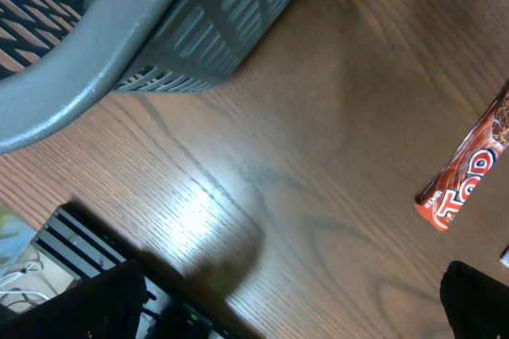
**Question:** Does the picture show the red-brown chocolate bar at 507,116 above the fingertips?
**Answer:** yes

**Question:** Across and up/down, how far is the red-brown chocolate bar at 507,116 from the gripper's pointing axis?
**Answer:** 24.8 centimeters right; 2.7 centimeters down

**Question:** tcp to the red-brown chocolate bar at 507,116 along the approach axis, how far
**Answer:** approximately 27.1 centimeters

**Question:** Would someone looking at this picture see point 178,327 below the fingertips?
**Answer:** yes

